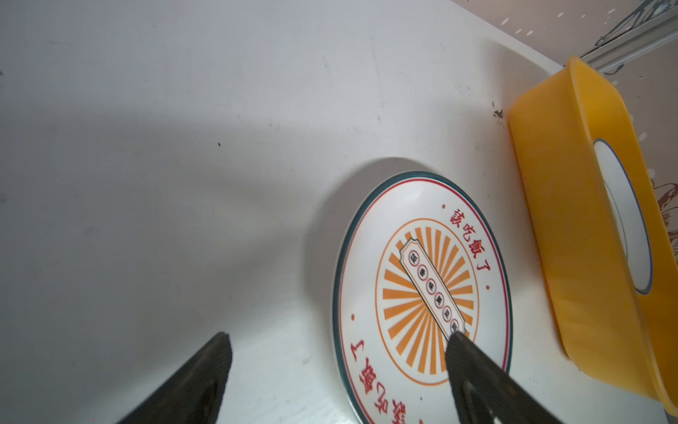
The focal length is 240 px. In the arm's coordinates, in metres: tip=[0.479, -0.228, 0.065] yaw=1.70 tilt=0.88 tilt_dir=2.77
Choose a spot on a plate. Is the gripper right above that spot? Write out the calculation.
Plate: pixel (422, 281)
Going straight down, the gripper lands at: (292, 325)
Error right in the image ≈ 0.103 m
Error up in the image ≈ 0.021 m
Image right, in the arm's axes = (cos(yaw), sin(yaw)) = (cos(1.70), sin(1.70)) = (-0.129, 0.992)
Image up, in the arm's axes = (-sin(yaw), cos(yaw)) = (-0.992, -0.129)
Move = error right × image right + error up × image up = 0.103 × (-0.129, 0.992) + 0.021 × (-0.992, -0.129) = (-0.034, 0.099) m
Target = tip + move = (0.479, -0.228) + (-0.034, 0.099) = (0.445, -0.129) m
Length of the move = √((-0.034)² + 0.099²) = 0.105 m
Lined up (within 0.02 m)? 0.105 ≥ 0.02, so no
